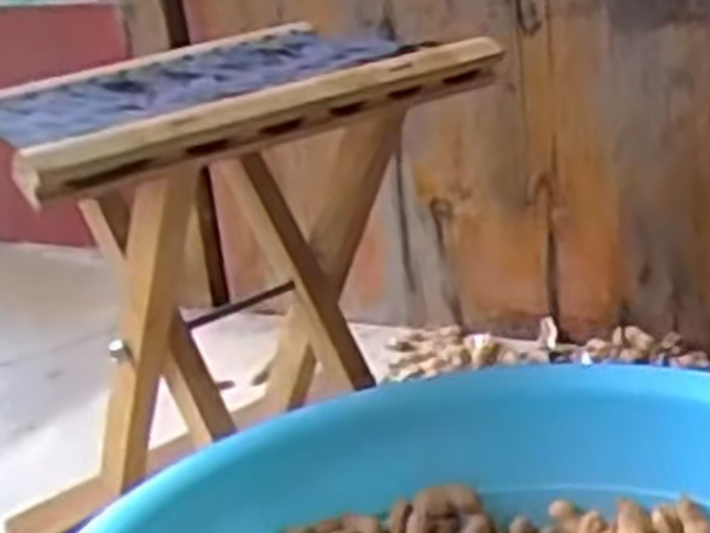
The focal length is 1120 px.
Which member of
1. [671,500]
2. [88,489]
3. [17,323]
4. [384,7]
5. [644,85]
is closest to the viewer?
[671,500]

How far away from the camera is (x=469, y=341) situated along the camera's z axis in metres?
1.079

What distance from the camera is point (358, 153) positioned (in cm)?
78.2

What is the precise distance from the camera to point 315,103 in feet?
2.142

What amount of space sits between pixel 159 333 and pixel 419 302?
447 mm

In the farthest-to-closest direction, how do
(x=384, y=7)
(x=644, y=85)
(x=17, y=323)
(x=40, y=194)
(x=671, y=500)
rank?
(x=17, y=323)
(x=384, y=7)
(x=644, y=85)
(x=671, y=500)
(x=40, y=194)

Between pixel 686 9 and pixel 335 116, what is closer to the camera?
pixel 335 116

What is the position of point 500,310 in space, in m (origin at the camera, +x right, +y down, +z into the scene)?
(0.146, 0.044, 1.119)

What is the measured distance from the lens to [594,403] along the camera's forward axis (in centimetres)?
65.9

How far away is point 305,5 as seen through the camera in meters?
1.115

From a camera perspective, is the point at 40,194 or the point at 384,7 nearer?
the point at 40,194

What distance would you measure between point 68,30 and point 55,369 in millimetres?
495

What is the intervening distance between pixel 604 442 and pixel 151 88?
38.1 centimetres

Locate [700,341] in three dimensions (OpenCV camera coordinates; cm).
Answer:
(31.7, 6.9, 100.7)

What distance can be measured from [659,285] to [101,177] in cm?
58.3

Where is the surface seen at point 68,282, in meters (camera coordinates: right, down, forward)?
(-0.355, 0.019, 1.425)

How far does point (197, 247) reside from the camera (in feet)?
4.227

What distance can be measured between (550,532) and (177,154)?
0.305 meters

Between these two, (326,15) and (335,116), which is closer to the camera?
(335,116)

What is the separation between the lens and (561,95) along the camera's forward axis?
3.297 feet

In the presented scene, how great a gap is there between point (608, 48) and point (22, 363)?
65.5 cm

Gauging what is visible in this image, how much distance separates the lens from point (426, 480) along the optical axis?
0.664 m

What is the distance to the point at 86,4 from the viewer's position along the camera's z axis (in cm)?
137.0
